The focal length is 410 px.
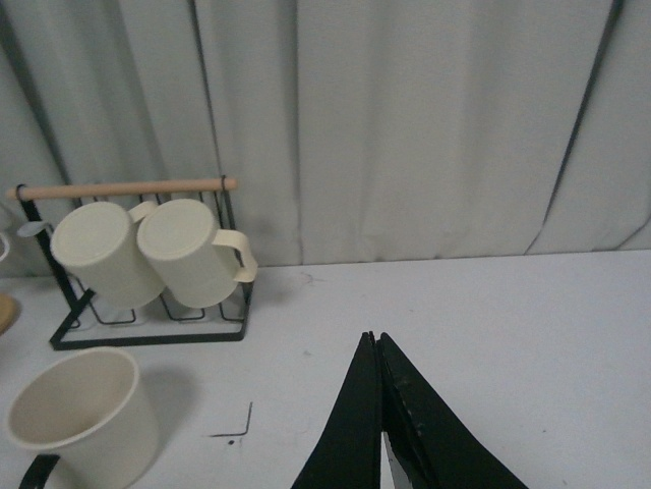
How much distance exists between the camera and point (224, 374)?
1.433 feet

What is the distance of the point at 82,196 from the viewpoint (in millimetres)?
427

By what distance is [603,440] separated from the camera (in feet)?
1.20

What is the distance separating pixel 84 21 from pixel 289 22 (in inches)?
7.81

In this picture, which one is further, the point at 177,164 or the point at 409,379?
the point at 177,164

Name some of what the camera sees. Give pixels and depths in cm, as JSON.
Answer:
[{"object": "grey curtain", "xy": [407, 122], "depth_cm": 46.8}]

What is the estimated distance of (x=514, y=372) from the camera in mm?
433

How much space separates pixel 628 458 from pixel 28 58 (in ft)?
2.29

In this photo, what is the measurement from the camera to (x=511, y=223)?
22.36 inches

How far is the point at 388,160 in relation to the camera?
49.7 cm

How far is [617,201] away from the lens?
55.0cm

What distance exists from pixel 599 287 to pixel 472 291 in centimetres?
17.8

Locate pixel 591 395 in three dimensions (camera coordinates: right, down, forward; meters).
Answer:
(0.269, 0.148, 0.406)

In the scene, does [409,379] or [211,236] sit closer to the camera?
[409,379]

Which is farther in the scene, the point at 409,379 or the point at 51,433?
the point at 51,433

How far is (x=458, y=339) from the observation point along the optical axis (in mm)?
474

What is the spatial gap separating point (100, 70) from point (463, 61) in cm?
38.1

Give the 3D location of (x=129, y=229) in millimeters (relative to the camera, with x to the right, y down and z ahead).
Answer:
(-184, -18, 378)
